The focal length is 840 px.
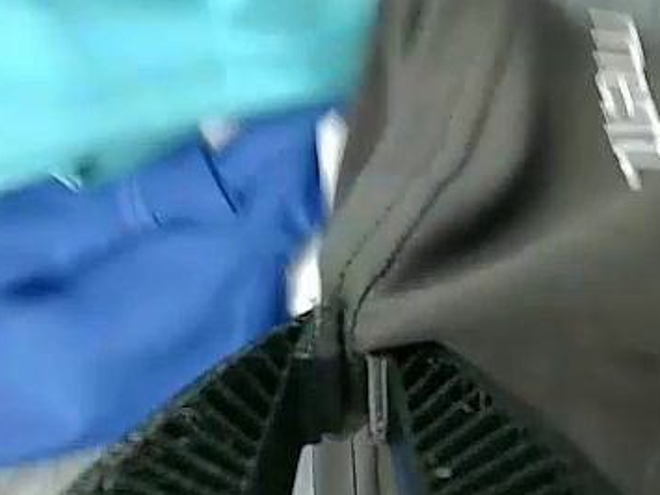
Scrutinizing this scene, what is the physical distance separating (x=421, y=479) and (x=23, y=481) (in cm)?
21.7

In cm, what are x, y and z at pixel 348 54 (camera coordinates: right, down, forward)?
(0.5, -5.2, 22.4)

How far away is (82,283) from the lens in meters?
0.246

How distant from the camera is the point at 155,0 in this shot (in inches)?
8.52

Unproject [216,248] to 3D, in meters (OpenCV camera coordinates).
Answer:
(-0.031, 0.000, 0.237)

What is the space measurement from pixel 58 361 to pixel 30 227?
0.039 m

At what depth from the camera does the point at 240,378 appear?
4.47 inches

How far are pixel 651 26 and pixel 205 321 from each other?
5.86 inches

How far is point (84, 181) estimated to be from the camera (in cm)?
24.2

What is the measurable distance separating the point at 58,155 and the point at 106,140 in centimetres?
1.3

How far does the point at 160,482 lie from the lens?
0.309 ft

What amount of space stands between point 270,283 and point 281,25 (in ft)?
0.230

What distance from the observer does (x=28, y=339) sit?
248 millimetres

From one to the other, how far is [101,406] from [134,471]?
156 mm

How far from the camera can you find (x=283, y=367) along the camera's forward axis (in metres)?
0.118

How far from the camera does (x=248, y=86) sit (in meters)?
0.223

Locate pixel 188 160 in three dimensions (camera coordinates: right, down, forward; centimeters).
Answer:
(-3.9, -2.4, 23.7)

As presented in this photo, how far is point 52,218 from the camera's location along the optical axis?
0.245 meters
